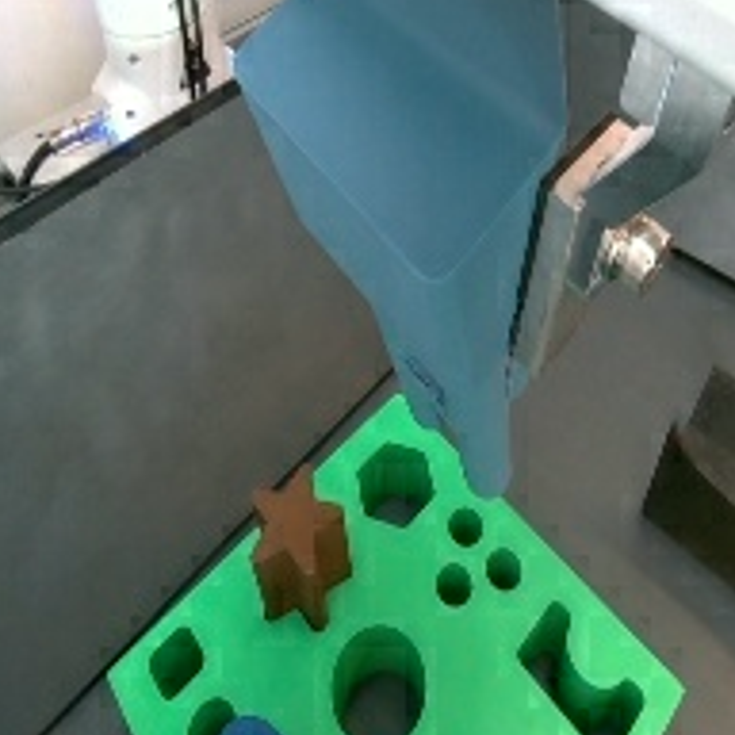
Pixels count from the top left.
[request] What's the depth to point [668, 208]? Measure in mm.
[reply] I'd estimate 581 millimeters.
[request] Estimate the real-world distance between point [453, 503] and point [668, 208]. Measure in mm.
[reply] That's roughly 359 millimeters.
[request] distance from point [120, 384] to point [430, 514]? Measure in mm.
[reply] About 220 millimeters apart.
[request] Give me the depth of point [158, 407]. Measure in mm.
[reply] Estimated at 426 millimeters.
[request] camera distance: point [227, 690] less than point [453, 503]? (yes/no)
[reply] yes
